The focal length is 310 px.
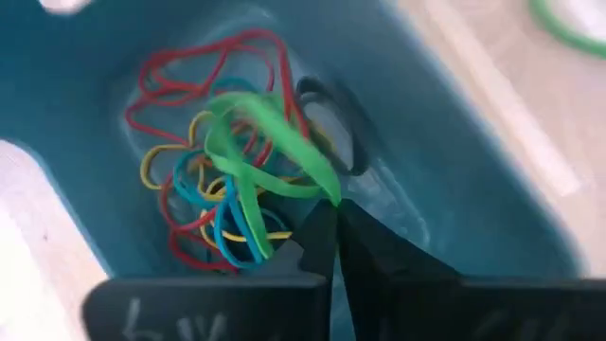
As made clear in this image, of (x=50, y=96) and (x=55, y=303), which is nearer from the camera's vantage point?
(x=50, y=96)

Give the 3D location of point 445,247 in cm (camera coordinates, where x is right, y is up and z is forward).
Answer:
(7.0, -3.8, 15.0)

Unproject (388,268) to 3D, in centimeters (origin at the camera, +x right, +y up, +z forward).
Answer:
(1.8, -2.0, 6.3)

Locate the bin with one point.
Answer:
(454, 180)

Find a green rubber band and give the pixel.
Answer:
(270, 151)

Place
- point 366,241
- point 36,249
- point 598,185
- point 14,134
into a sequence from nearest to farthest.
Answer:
1. point 366,241
2. point 14,134
3. point 598,185
4. point 36,249

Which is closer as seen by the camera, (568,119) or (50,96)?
(50,96)

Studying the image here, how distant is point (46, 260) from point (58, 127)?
0.294 feet

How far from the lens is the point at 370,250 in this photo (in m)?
0.07

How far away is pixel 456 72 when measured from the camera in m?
0.16

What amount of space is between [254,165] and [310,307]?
0.411ft

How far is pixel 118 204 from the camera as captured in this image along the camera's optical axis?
5.80 inches

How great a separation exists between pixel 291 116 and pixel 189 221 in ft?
0.25

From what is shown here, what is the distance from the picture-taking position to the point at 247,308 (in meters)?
0.03

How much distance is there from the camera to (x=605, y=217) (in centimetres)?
15.6

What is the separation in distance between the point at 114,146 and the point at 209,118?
2.05 inches

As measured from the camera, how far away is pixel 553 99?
6.29 inches

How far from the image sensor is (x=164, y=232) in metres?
0.16

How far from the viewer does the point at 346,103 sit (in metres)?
0.16
